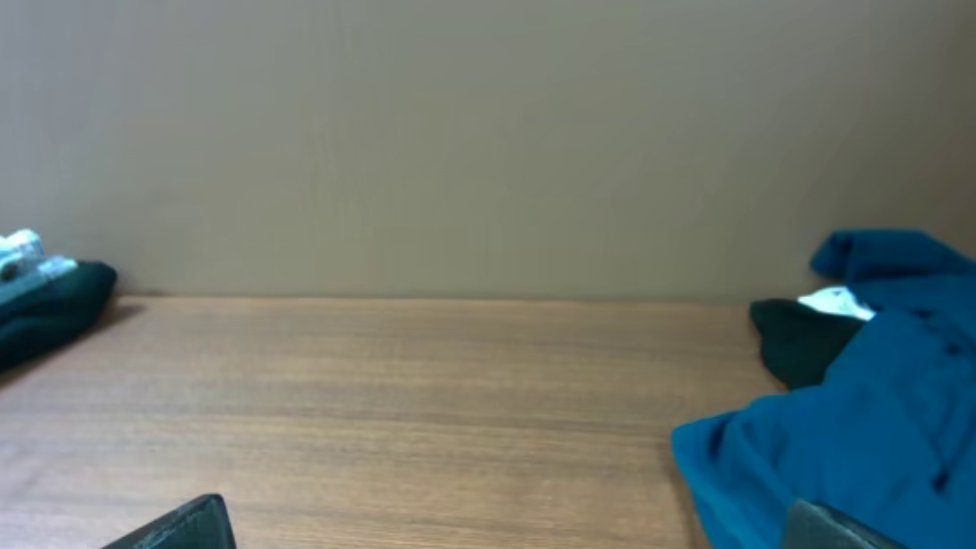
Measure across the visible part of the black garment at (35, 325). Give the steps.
Actual size ≈ 5.7 cm
Endpoints: (20, 296), (48, 349)
Size in pixels = √((48 − 20)² + (349 − 296)²) = 60 px
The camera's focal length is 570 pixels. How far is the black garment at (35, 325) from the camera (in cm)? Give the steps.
Distance from the camera = focal length × actual size ÷ size in pixels = 570 × 5.7 ÷ 60 = 54.1 cm
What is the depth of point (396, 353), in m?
0.532
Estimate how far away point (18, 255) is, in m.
0.563
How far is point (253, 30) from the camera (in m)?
0.530
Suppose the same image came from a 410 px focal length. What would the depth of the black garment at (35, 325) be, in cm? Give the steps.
Distance from the camera = focal length × actual size ÷ size in pixels = 410 × 5.7 ÷ 60 = 39.0 cm
